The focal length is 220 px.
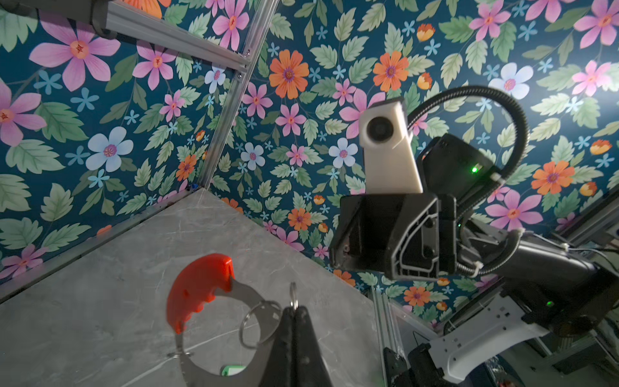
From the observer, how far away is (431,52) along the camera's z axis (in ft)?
1.752

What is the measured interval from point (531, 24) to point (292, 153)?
2.050ft

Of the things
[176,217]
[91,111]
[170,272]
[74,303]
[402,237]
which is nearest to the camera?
[402,237]

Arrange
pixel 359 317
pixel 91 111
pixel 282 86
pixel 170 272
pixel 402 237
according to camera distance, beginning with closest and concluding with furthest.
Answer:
1. pixel 402 237
2. pixel 91 111
3. pixel 170 272
4. pixel 282 86
5. pixel 359 317

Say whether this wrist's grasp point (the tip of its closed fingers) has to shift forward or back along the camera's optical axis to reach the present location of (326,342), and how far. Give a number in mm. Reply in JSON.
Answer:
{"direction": "back", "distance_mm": 23}

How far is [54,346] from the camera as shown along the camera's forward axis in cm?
31.0

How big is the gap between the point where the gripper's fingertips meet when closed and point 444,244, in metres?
0.145

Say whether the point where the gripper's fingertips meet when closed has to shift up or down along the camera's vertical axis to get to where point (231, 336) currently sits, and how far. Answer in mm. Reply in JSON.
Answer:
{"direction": "down", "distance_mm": 222}

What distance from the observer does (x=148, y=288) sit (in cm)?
43.2

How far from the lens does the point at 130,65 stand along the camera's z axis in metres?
0.349

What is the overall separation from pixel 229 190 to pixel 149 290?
1.395 ft

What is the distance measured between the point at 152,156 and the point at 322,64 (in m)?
0.486

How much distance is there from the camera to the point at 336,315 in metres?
0.641

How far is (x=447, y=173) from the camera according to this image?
0.226 metres

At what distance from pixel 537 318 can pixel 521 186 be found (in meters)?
0.382

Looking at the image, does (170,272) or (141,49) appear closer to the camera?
(141,49)

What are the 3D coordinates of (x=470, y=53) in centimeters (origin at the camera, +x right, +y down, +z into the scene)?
(41.1, -31.7, 51.7)

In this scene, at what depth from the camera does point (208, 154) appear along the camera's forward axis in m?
0.729

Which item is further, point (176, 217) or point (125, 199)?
point (176, 217)

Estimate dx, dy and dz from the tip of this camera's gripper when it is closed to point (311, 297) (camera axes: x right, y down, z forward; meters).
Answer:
(0.035, 0.234, 0.546)

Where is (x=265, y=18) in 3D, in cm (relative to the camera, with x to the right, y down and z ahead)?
(-8.9, -43.4, 56.9)

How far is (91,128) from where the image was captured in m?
0.347

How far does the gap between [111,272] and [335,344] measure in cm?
52.0

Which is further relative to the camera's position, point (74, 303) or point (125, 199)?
point (125, 199)

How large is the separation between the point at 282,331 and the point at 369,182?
0.517 feet

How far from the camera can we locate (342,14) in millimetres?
548

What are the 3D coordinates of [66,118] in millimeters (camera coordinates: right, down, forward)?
(-333, -103, 309)
